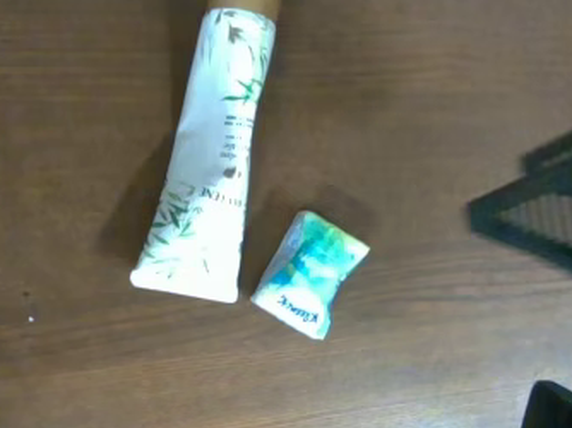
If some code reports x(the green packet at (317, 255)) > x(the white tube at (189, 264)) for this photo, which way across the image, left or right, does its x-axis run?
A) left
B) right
B)
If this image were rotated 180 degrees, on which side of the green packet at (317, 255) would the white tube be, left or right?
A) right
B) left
A)
